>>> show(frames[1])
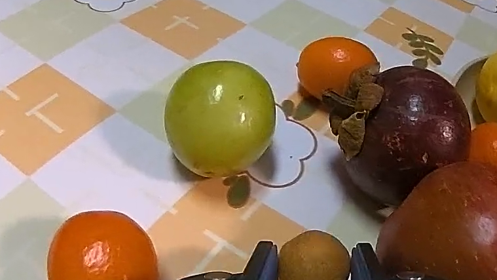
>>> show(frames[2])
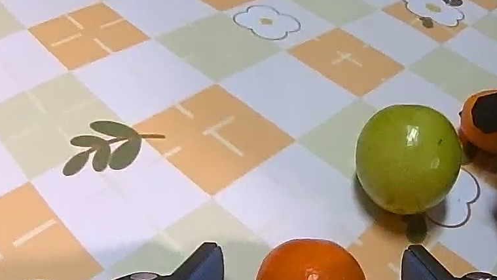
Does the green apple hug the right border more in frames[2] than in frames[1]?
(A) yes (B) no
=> (A)
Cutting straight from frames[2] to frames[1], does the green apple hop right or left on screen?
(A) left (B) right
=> (A)
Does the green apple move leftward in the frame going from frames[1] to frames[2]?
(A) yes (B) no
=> (B)
